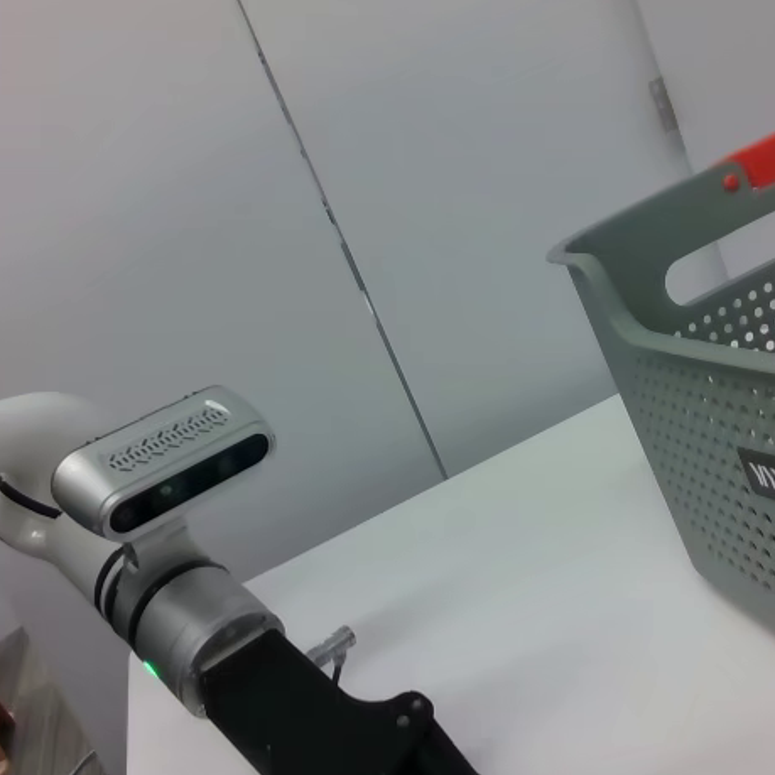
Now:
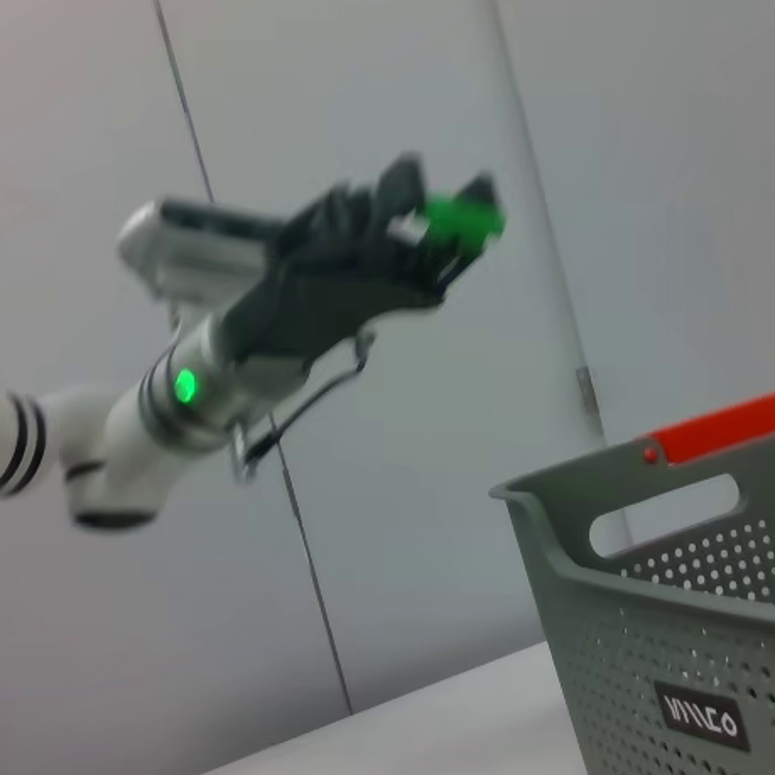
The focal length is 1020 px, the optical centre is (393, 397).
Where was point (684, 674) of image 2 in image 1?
[769, 441]
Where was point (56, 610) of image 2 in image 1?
[143, 411]
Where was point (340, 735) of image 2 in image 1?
[433, 501]
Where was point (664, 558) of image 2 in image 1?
[752, 296]
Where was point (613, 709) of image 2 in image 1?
[697, 473]
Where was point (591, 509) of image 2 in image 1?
[666, 254]
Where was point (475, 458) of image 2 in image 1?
[544, 201]
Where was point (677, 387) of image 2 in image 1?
[764, 89]
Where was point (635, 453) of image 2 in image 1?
[712, 183]
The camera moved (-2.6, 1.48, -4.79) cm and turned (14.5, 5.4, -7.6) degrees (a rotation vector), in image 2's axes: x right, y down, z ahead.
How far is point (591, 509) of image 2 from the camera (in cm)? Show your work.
Match in image 1: (666, 254)
Lens distortion: small
Without the rotation = (666, 254) rotated by (-14.5, -5.4, 7.6) degrees = (564, 544)
Parallax in y = 544 - 509 = 35 px
Pixels from centre = 544 - 397 = 147 px
Depth = (focal length × move down - pixels from centre × move ahead) / parallax = (1020 × 1.48 - 147 × (-4.79)) / 35 = (1509.6 - (-704.13)) / 35 = 2213.73 / 35 = 63.2 cm
